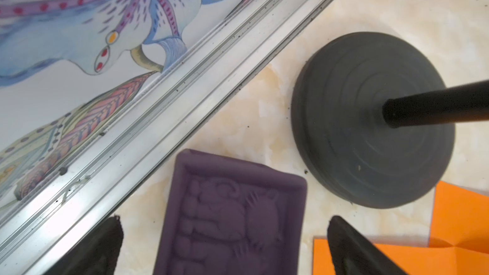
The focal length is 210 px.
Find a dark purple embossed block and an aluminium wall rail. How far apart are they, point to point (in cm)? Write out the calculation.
Dark purple embossed block: at (230, 236), depth ≈ 7.7 cm
Aluminium wall rail: at (155, 138), depth ≈ 18.0 cm
Offset in the image plane ≈ 6.5 cm
Depth offset = 18.0 - 7.7 = 10.3 cm
Distance = √(offset in the image plane² + depth offset²) = √(6.5² + 10.3²) = 12.2 cm
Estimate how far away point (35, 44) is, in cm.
8.1
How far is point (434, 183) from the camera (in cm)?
13.4
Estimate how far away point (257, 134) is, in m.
0.138
